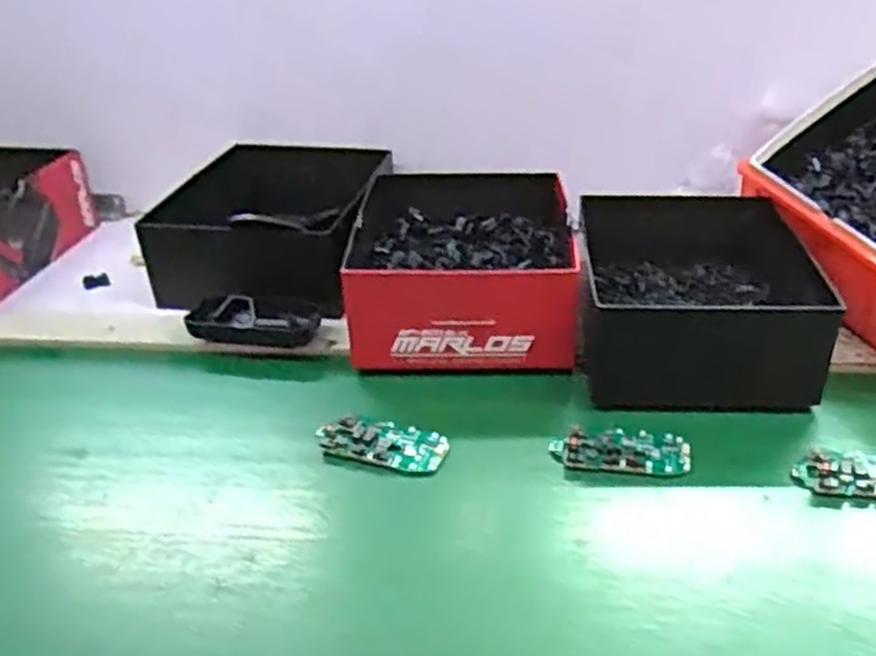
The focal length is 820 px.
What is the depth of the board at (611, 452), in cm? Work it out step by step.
Edge pixels: (549, 445), (691, 457)
Real size ~ 10.5 cm
Size in the image = sqrt((691 - 549)**2 + (457 - 445)**2) = 143 px
Depth = focal length * real size / size in the image = 820 * 10.5 / 143 = 60.2 cm
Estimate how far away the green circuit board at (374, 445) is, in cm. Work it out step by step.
Edge pixels: (318, 428), (445, 458)
Real size ~ 9.7 cm
Size in the image = sqrt((445 - 318)**2 + (458 - 428)**2) = 130 px
Depth = focal length * real size / size in the image = 820 * 9.7 / 130 = 61.2 cm
